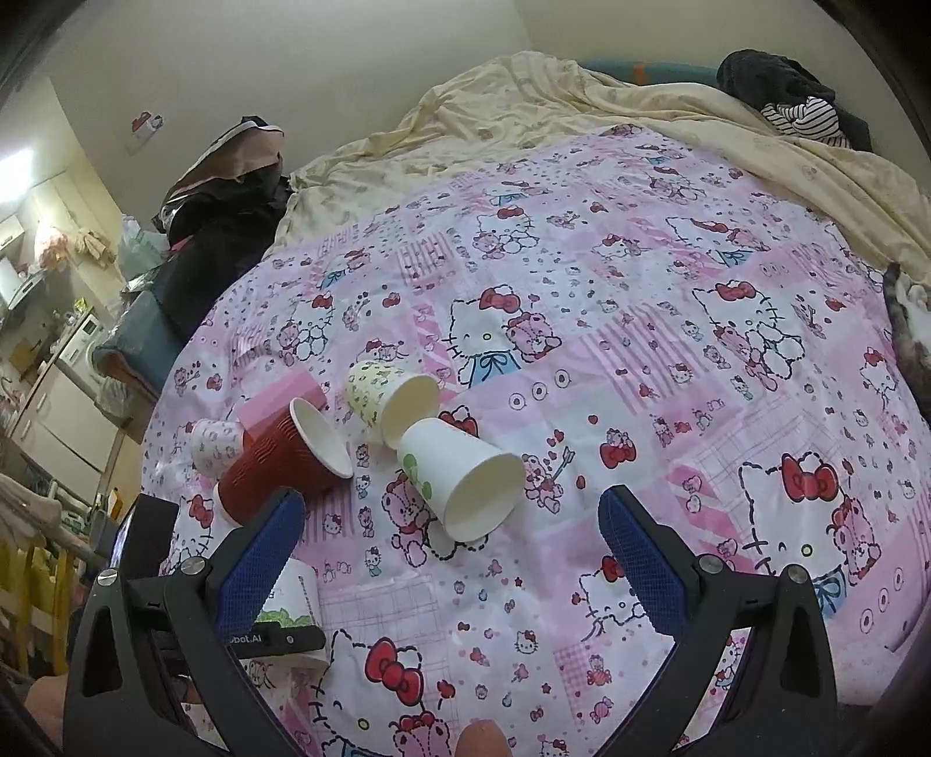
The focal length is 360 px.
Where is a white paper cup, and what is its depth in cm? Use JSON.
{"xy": [470, 482], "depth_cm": 21.6}
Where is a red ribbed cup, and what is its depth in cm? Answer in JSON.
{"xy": [279, 458], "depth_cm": 26.7}
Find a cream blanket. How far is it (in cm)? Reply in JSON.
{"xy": [525, 101], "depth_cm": 96.3}
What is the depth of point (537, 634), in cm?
18.5
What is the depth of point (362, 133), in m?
1.23
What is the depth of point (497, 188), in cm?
58.8
